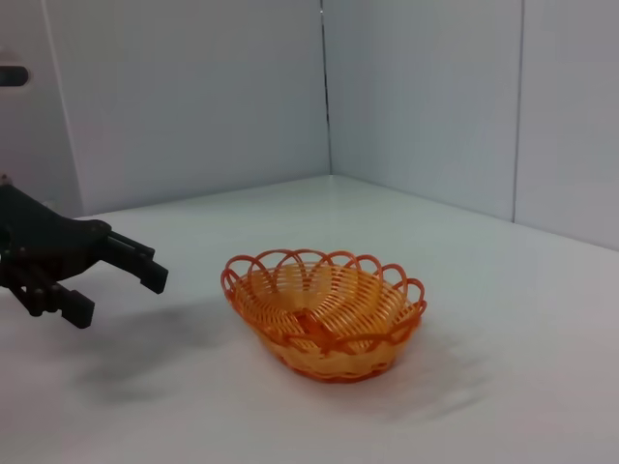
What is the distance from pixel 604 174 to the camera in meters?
0.57

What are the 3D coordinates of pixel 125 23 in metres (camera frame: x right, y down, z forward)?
(-0.263, -0.289, 0.814)

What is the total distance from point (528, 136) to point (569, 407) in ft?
1.25

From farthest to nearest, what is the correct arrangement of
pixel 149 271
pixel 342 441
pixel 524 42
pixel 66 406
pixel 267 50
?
pixel 267 50
pixel 524 42
pixel 149 271
pixel 66 406
pixel 342 441

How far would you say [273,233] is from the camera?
0.69 metres

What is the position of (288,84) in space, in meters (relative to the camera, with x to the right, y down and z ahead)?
(-0.044, -0.241, 0.951)

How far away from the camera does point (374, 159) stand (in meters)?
0.90

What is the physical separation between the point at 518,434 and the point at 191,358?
222 millimetres

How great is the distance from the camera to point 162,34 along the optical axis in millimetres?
841

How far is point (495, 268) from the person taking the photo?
545mm

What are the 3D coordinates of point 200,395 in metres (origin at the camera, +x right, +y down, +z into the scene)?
(-0.072, 0.102, 0.369)

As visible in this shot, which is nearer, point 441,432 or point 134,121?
point 441,432

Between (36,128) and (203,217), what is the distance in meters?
0.45

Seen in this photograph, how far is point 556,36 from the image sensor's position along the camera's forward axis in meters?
0.59

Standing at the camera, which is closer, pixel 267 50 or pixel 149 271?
pixel 149 271

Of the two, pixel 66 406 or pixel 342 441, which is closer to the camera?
pixel 342 441

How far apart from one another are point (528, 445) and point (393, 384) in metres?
0.09

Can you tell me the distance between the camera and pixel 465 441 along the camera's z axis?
0.31 metres

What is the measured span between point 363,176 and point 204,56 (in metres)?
0.30

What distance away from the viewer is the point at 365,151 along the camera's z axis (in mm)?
920

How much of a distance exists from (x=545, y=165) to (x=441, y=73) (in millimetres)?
193

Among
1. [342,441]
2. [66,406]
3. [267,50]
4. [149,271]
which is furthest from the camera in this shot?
[267,50]

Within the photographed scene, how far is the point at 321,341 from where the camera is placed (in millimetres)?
346
